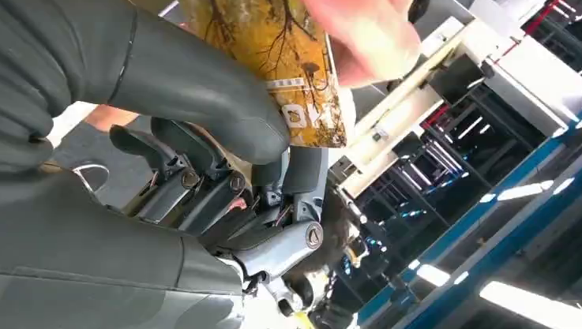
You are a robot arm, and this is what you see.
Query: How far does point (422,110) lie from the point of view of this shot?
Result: Looks like 9.6ft.
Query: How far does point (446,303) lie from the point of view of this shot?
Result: Looks like 12.1ft.
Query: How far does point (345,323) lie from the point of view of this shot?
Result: Looks like 6.5ft.
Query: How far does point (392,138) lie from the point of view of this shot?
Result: Looks like 9.8ft.
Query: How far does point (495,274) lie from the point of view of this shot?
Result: Looks like 12.0ft.
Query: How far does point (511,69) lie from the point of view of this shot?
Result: Looks like 17.2ft.
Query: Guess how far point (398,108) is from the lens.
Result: Close to 9.8ft.
